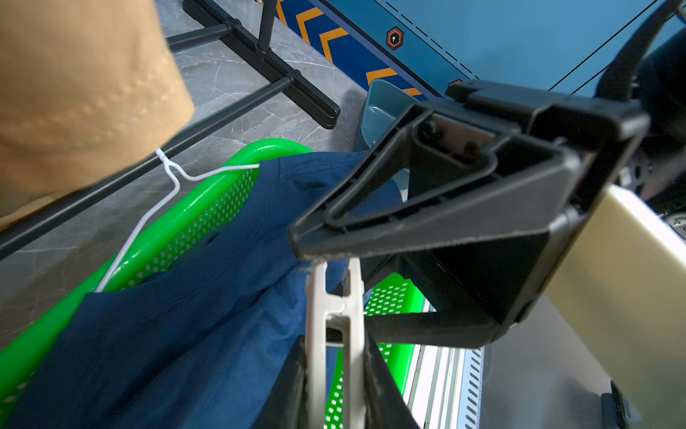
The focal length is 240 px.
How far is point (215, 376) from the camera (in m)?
0.162
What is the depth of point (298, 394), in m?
0.065
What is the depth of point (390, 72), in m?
0.660
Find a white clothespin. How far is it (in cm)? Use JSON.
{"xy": [317, 334], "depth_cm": 7.9}
